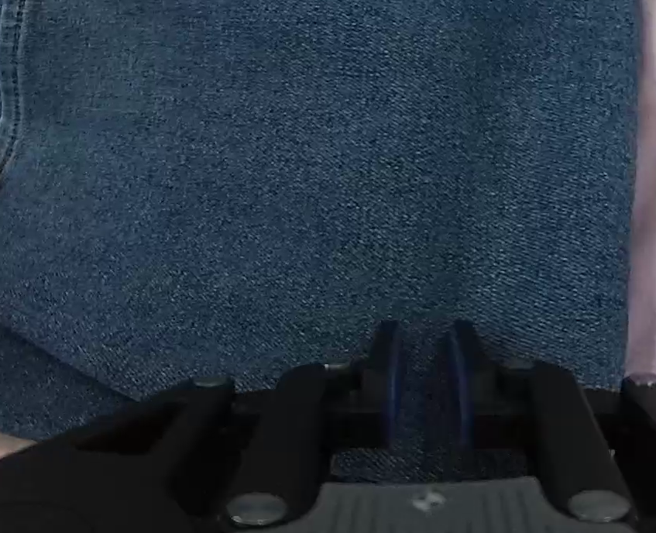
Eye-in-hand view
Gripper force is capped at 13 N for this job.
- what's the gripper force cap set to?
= 13 N
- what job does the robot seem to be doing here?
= Probably handling or folding a garment
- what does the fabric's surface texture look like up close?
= It has a fine, speckled diagonal weave.
- Along the viewing direction, how far away is pixel x=61, y=26 in inches? A rough figure will do. Just the number.
= 8
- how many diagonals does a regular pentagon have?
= Five diagonals
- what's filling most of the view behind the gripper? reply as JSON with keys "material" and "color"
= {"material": "denim", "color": "blue"}
